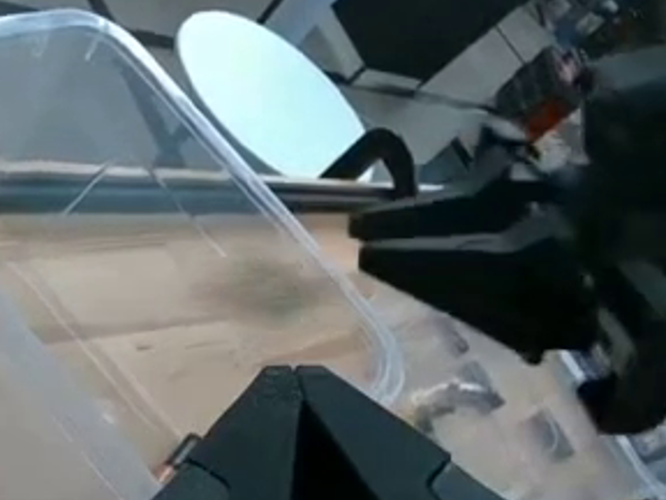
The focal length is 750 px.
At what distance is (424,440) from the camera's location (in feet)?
0.27

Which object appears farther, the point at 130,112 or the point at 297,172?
the point at 297,172

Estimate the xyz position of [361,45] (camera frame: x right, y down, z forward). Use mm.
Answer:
(120, -937, 3516)

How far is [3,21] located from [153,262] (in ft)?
0.74

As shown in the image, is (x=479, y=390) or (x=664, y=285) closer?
(x=664, y=285)

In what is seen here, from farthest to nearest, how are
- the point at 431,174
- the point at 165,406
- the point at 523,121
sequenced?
1. the point at 523,121
2. the point at 431,174
3. the point at 165,406

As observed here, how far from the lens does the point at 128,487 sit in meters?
0.24

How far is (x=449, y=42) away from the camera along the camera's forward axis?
3.59m

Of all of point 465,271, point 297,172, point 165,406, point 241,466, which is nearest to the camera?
point 241,466

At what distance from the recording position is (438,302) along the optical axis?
0.31 meters

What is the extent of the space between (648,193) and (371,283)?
0.41 metres

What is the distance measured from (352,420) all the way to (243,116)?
3.596 feet

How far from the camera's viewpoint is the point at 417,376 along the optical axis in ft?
2.16

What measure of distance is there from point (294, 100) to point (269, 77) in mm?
59

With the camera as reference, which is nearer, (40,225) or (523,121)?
(40,225)

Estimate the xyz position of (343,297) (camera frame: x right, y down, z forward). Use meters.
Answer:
(0.004, 0.025, 0.392)

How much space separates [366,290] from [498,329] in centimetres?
38.4

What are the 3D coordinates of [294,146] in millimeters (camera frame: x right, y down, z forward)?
(-64, -162, 1199)

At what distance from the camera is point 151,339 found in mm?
485

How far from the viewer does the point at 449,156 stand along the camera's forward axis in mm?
2155

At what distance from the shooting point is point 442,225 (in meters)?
0.34

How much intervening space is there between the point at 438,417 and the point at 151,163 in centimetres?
35.1

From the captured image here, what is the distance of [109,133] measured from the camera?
1.373 ft
